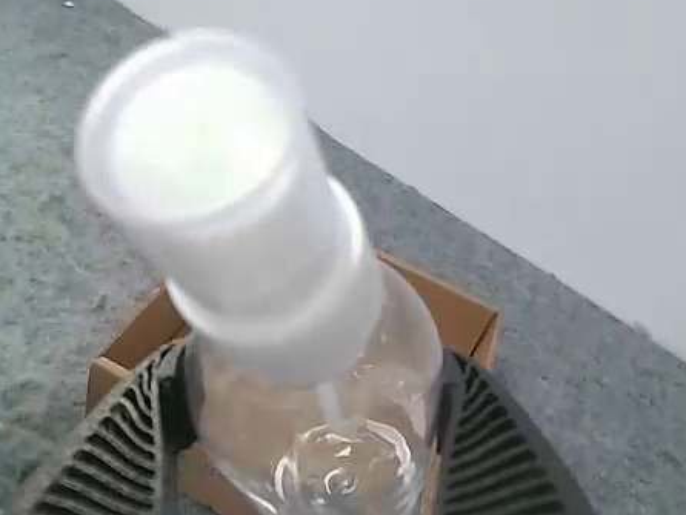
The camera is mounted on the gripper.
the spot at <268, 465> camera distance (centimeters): 11.3
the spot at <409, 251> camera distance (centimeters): 47.6
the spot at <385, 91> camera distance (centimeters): 51.5
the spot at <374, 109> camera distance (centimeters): 52.4
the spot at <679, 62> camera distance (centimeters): 41.6
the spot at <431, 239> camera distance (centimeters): 49.2
